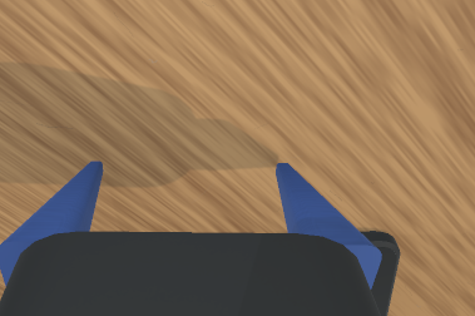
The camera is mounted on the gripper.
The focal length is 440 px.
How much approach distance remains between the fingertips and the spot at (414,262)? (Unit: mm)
5 millimetres from the fingertips.
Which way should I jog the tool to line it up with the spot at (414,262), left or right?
Confirmed: right.
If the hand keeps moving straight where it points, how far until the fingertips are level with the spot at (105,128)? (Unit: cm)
Estimated 0.5 centimetres.
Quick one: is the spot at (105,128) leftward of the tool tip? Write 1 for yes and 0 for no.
1
